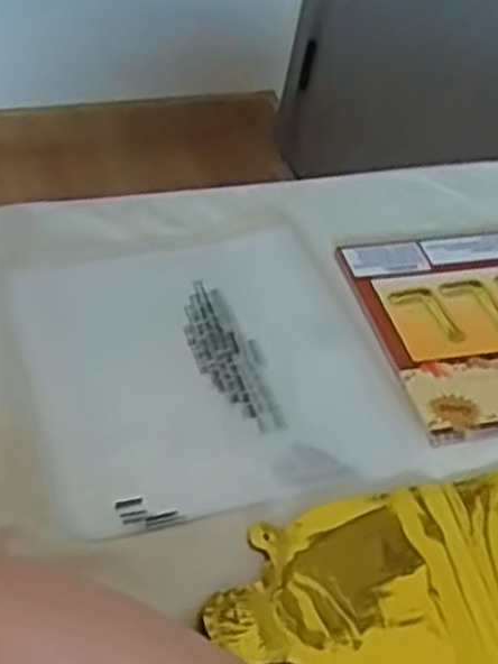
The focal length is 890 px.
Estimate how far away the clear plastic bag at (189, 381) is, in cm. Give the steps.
Edges: (41, 461), (395, 383)
Physical span ≈ 21.9 cm
Span in pixels = √((395 − 41)² + (461 − 383)²) = 362 px
Distance = focal length × physical span ÷ span in pixels = 890 × 21.9 ÷ 362 = 53.8 cm
